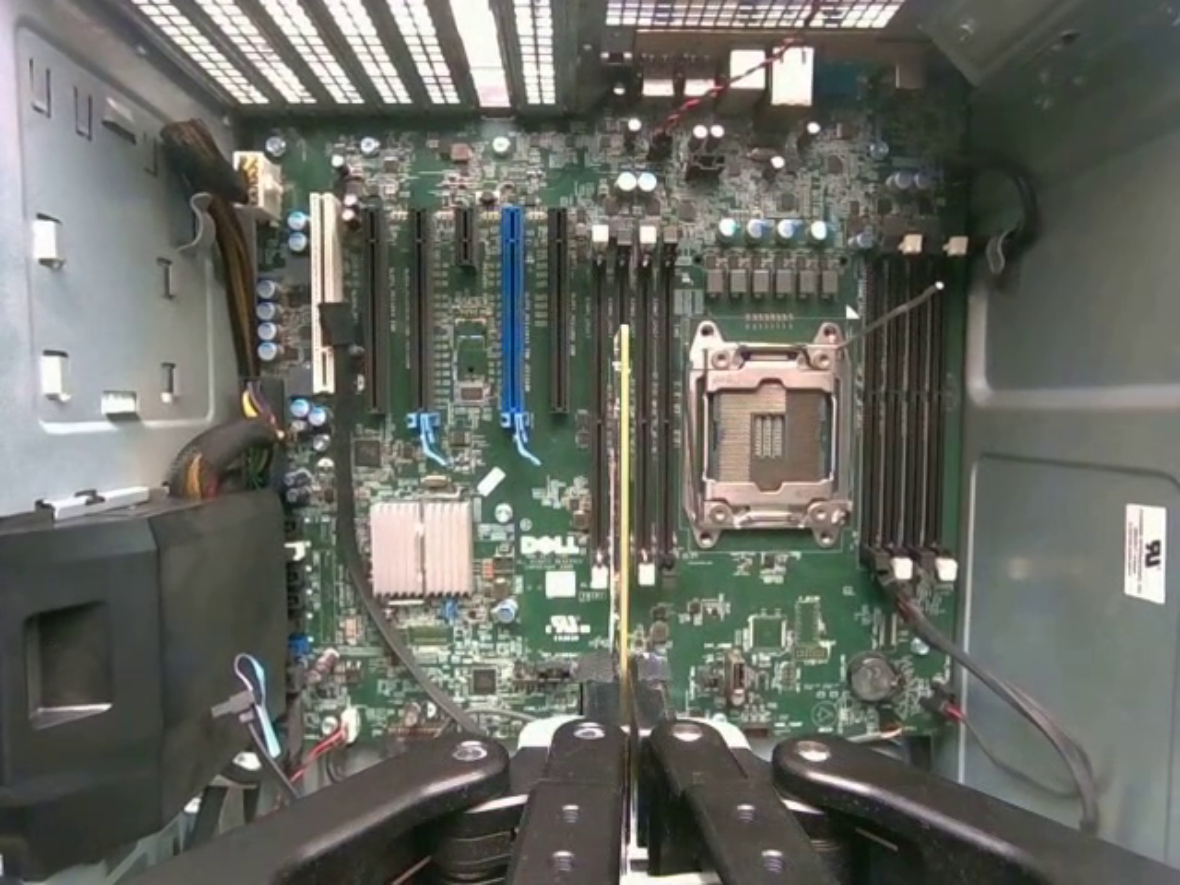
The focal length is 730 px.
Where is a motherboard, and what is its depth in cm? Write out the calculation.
Position in the image: (592, 247)
Edge pixels: (285, 410), (957, 402)
Size in the image = √((957 − 285)² + (410 − 402)²) = 672 px
True size ≈ 30.5 cm
Distance = focal length × true size / size in the image = 730 × 30.5 / 672 = 33.1 cm
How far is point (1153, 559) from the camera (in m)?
0.228
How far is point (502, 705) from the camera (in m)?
0.340
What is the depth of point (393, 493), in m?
0.332
